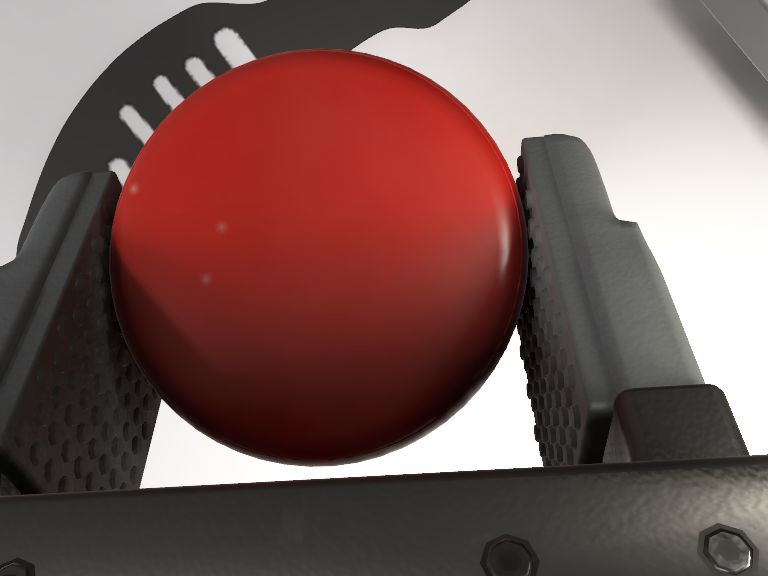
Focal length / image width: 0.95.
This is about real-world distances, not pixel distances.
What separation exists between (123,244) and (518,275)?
59 millimetres

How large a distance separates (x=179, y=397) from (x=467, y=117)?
0.194ft

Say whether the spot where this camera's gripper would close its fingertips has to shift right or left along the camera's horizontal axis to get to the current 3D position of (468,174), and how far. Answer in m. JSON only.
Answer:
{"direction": "right", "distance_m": 0.022}

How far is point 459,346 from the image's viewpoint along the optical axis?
0.341ft

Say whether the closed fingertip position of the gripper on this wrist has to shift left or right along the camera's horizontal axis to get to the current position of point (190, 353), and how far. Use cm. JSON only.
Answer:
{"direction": "left", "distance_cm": 1.9}

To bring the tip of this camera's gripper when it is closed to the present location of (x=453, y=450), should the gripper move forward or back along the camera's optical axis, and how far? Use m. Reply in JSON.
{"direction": "forward", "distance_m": 0.165}

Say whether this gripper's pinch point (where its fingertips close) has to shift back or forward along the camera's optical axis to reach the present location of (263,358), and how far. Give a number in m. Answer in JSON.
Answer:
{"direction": "back", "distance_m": 0.025}

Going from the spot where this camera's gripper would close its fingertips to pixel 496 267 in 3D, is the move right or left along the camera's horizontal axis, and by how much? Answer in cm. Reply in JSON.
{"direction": "right", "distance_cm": 2.6}

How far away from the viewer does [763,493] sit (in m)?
0.06

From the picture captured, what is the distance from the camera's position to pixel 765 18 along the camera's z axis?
20.9cm

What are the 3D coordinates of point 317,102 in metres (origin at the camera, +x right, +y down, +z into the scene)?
(-0.010, -0.028, 0.109)

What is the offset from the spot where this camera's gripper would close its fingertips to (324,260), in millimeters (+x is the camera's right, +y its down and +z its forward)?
(1, 5, -24)

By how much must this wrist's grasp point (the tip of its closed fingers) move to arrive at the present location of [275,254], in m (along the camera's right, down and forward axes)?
(-0.006, 0.004, -0.024)

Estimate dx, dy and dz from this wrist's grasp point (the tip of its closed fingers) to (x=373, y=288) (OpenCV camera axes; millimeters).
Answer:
(8, 9, -25)

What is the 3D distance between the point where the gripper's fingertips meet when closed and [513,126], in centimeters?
19.8

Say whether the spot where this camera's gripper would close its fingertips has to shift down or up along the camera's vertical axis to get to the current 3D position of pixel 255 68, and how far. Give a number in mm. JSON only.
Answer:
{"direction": "up", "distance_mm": 25}

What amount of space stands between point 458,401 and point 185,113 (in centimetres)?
5.9

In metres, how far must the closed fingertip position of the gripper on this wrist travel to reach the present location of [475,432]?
0.18

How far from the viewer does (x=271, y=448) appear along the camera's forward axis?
0.10 meters

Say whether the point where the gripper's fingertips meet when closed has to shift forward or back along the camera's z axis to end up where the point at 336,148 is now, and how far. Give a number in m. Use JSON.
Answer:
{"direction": "back", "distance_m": 0.023}
